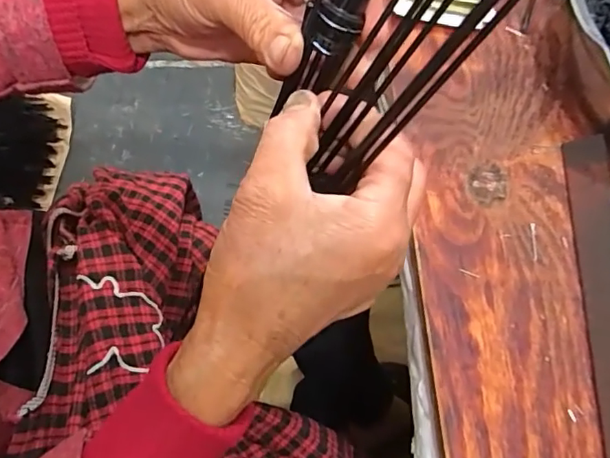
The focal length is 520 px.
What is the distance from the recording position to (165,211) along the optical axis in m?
0.493

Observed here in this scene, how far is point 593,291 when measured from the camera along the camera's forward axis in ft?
1.186

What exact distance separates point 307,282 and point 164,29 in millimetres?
180

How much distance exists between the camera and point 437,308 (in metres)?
0.343

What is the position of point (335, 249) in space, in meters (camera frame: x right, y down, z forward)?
(0.011, 0.008, 0.205)

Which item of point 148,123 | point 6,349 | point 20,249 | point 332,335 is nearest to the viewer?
point 6,349

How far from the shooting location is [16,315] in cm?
36.8

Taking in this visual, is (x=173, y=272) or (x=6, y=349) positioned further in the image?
(x=173, y=272)

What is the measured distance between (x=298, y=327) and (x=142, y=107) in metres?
1.171

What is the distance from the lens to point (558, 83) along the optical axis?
419mm

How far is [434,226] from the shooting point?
365 mm

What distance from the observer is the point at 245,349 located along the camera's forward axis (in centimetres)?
20.2

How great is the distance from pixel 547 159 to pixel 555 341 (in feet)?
0.433

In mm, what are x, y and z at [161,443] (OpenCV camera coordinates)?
(-56, 83, 197)

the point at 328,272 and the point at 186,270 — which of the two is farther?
the point at 186,270

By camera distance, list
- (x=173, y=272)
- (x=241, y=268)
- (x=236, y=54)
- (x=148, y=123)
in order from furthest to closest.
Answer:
(x=148, y=123), (x=173, y=272), (x=236, y=54), (x=241, y=268)

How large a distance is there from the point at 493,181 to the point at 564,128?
0.075 metres

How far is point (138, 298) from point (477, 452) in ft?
0.880

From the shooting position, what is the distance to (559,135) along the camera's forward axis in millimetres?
402

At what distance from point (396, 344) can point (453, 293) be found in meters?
0.756

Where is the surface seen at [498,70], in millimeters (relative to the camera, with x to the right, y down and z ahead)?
(147, -121, 417)

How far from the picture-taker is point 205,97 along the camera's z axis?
128.2cm
